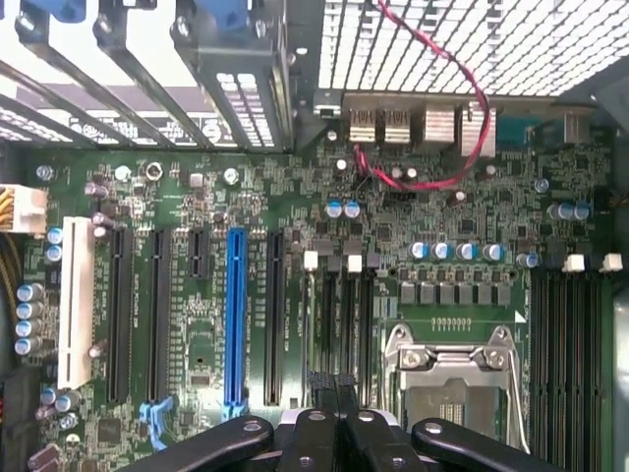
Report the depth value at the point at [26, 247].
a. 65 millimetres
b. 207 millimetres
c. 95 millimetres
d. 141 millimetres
b
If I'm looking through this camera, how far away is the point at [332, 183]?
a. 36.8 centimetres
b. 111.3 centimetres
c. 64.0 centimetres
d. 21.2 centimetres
d
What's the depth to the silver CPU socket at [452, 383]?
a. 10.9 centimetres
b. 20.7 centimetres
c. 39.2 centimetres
b
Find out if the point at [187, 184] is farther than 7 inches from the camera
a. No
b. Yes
b
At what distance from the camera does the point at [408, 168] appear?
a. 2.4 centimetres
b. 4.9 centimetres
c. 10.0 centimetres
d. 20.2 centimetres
d
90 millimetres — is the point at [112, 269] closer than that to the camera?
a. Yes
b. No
b
